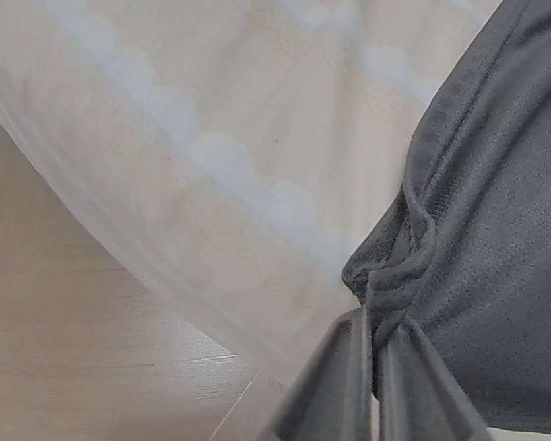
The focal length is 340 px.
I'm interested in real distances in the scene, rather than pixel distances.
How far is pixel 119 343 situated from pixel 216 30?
500mm

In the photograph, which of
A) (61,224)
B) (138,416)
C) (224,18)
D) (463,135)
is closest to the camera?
(463,135)

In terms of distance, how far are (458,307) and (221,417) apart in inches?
18.63

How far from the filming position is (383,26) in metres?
0.133

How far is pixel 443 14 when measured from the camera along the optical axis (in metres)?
0.138

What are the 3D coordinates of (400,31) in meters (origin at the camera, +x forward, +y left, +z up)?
(0.133, -0.054, 0.086)

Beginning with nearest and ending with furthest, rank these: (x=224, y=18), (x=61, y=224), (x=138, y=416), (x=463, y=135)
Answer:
(x=463, y=135) < (x=224, y=18) < (x=138, y=416) < (x=61, y=224)

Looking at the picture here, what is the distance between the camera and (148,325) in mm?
513

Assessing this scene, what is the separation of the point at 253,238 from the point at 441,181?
0.222ft

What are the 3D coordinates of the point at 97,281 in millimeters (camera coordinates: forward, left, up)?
(526, 272, -99)

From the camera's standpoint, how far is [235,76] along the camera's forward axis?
12.6 cm

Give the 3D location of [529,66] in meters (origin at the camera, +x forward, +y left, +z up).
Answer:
(0.122, -0.120, 0.071)

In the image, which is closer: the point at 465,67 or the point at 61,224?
the point at 465,67

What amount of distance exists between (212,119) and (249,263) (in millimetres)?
52

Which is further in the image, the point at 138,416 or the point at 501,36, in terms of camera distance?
the point at 138,416

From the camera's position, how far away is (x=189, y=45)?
0.129 meters

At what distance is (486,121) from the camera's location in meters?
0.117

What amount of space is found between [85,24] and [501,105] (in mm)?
189

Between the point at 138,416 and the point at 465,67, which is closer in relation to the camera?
the point at 465,67

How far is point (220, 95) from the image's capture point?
0.124 meters

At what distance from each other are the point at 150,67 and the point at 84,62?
33 mm

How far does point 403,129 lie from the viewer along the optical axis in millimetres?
120

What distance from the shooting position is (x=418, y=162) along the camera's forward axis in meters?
0.111
